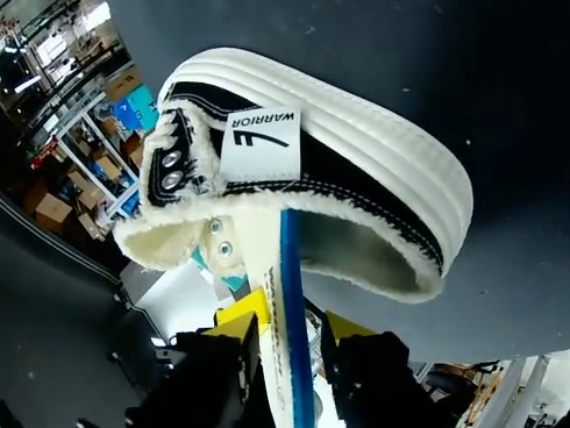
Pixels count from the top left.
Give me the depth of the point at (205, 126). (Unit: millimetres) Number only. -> 119
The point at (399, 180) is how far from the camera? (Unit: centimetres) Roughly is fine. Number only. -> 8
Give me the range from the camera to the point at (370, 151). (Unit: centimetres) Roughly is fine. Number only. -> 9
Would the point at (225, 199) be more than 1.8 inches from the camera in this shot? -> yes
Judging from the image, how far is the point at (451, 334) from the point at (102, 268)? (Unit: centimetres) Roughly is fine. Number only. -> 480
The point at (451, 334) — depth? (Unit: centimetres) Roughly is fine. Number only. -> 19
